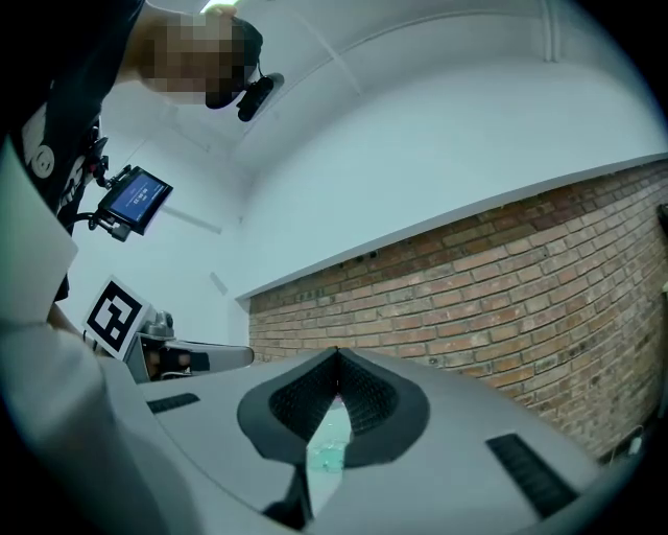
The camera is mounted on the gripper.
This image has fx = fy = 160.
From where this photo was taken, how far away is pixel x=372, y=278? Tell me briefly.
About 75.1 cm from the camera.

Compute the norm of the vector from pixel x=482, y=264 to pixel x=246, y=259. Tell me briefly.
~159.0 cm

Looking from the camera, how much further away is pixel x=482, y=264 than pixel x=218, y=377? Tell me briefly.
Just about 43.2 cm.

